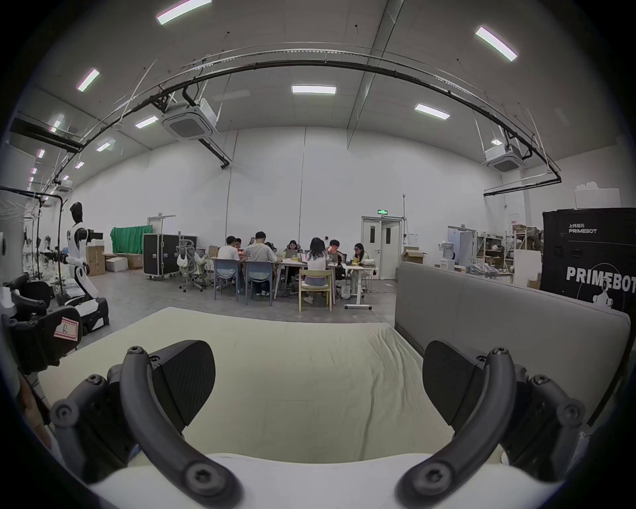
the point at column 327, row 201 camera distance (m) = 6.13
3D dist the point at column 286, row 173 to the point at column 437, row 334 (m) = 6.33
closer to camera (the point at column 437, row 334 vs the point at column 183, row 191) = point at column 437, row 334
